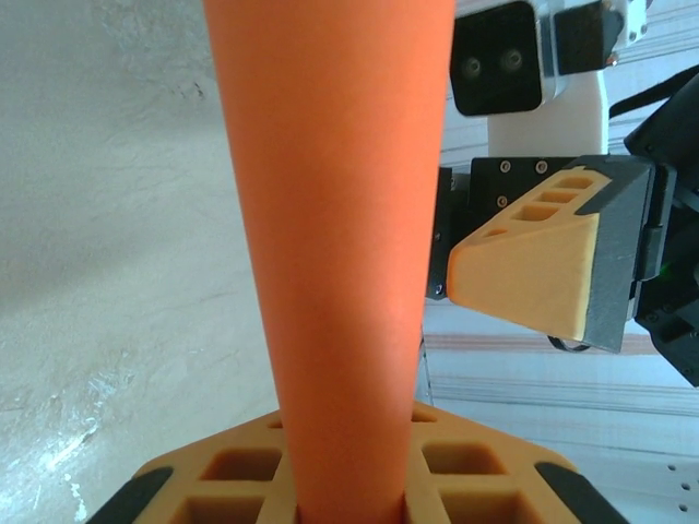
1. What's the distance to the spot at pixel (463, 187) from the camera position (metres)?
Approximately 0.202 metres
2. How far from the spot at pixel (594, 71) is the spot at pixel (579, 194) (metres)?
Approximately 0.066 metres
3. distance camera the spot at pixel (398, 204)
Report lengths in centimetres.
Approximately 4.1 centimetres
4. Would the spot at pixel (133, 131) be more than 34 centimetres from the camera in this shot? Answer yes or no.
No
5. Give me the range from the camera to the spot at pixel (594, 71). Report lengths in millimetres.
Approximately 156 millimetres
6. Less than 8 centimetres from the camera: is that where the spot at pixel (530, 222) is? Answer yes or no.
No
